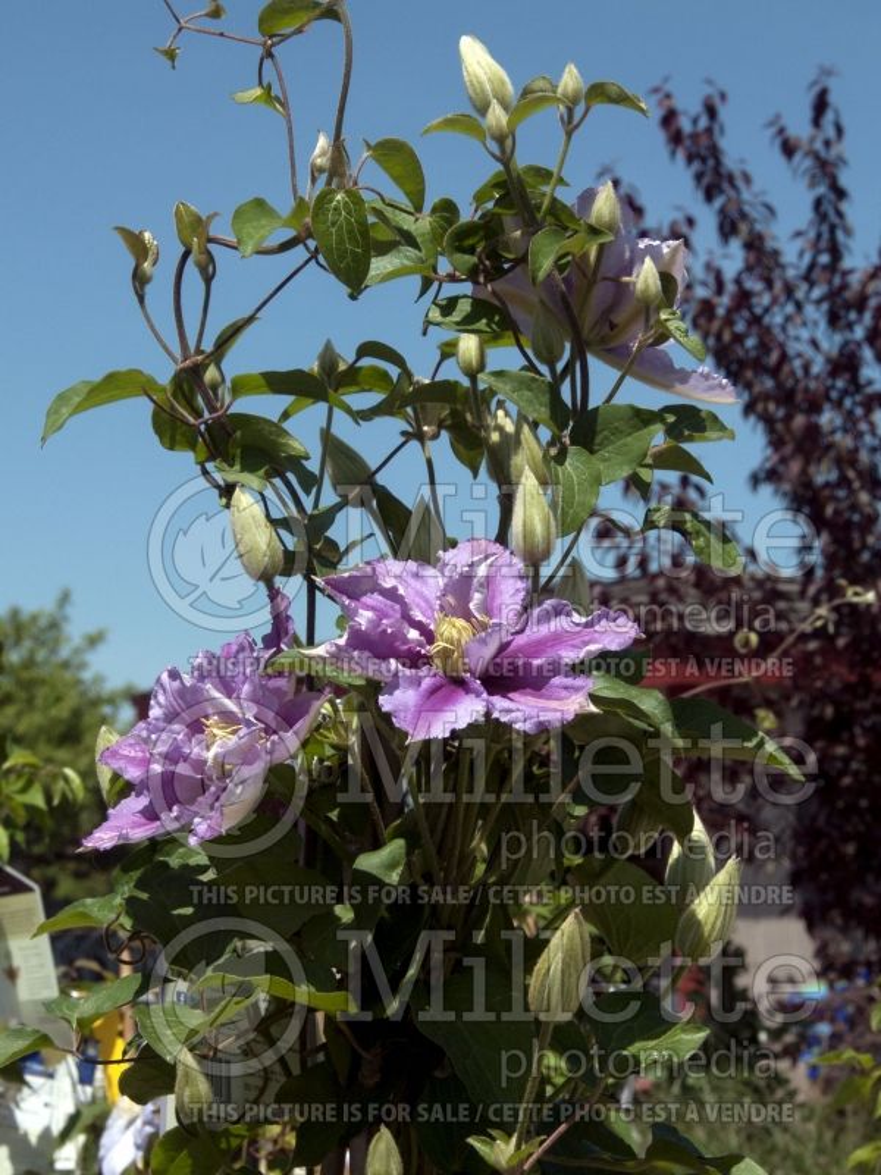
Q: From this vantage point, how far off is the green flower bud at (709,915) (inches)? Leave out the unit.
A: 35.7
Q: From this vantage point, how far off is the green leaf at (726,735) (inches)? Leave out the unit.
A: 34.9
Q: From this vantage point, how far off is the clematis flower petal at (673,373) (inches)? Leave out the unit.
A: 39.3
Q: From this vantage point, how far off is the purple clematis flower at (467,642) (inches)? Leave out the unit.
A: 33.8
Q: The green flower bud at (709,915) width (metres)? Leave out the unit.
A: 0.020
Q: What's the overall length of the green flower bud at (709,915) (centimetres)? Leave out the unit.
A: 4.7
